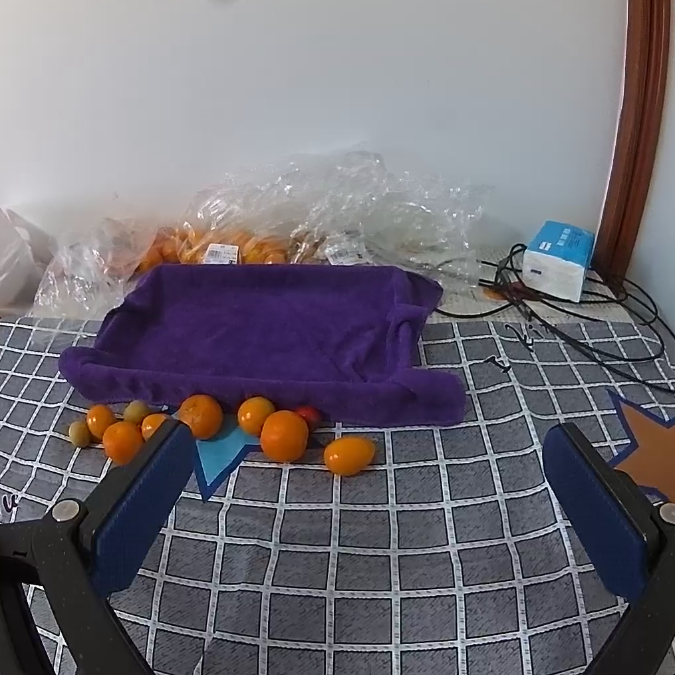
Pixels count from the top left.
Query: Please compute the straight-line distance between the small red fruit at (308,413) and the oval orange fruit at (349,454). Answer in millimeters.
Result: ~57 mm
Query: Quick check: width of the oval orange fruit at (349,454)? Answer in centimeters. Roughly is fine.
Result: ~4 cm
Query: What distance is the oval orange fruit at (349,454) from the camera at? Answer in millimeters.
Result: ~303 mm
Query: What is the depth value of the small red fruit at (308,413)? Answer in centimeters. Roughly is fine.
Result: ~34 cm
